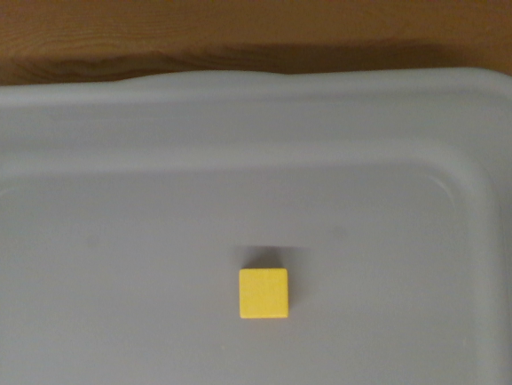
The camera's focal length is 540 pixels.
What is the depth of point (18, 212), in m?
0.547
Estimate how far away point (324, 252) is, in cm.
53.2
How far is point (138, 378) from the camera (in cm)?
53.1
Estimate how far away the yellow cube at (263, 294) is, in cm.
48.5
